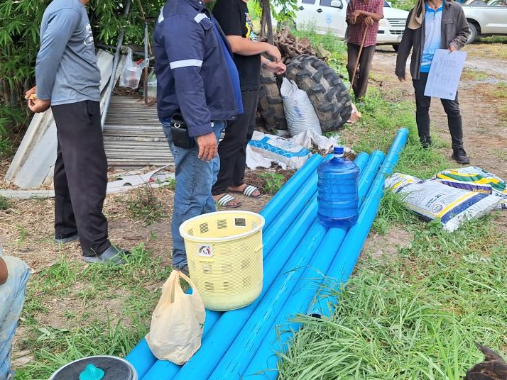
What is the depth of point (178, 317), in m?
2.236
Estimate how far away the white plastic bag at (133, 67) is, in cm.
530.5
